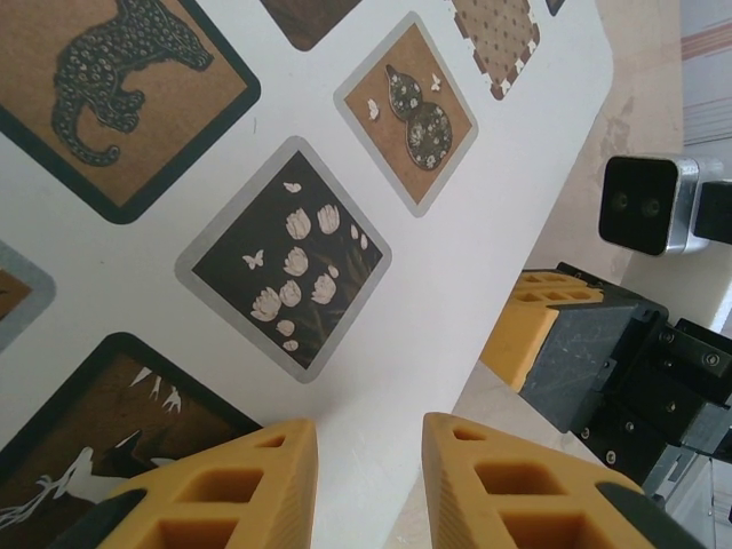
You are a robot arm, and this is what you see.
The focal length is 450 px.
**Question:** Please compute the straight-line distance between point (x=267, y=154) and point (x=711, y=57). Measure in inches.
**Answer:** 26.7 in

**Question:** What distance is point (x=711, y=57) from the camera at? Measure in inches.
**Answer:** 21.3 in

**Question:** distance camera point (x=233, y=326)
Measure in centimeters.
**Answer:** 8.7 cm

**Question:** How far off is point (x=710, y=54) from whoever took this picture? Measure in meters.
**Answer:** 0.540 m

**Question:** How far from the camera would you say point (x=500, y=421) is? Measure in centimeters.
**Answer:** 29.0 cm

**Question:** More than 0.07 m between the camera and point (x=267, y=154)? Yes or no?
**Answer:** yes

